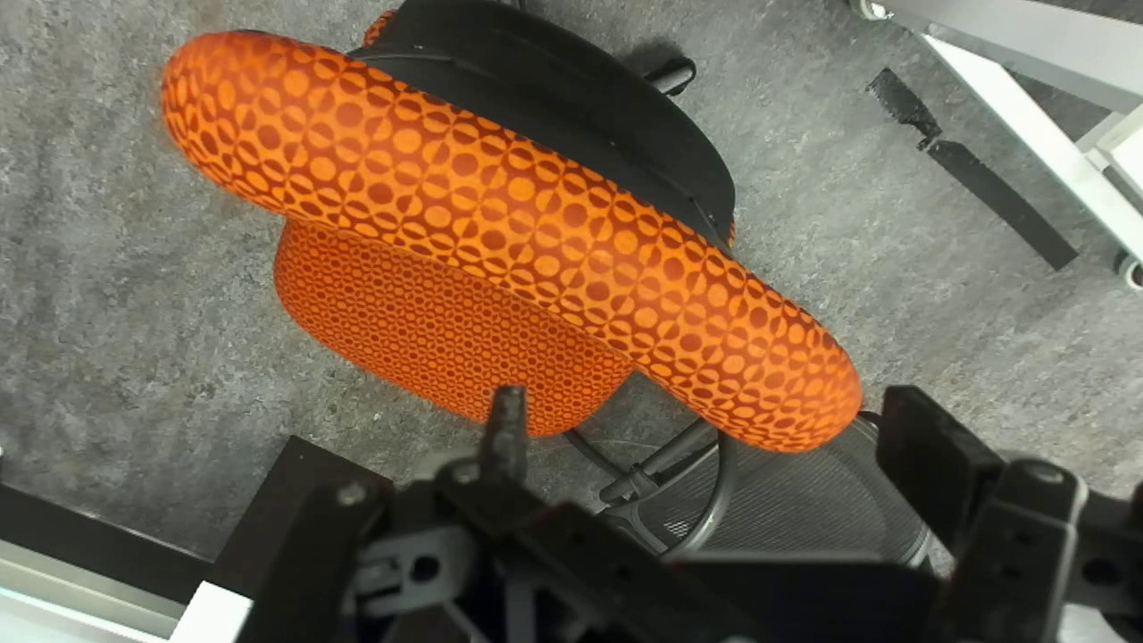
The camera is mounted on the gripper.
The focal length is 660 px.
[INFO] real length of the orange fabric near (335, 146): 43 centimetres
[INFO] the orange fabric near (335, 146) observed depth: 32 centimetres
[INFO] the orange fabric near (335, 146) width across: 8 centimetres
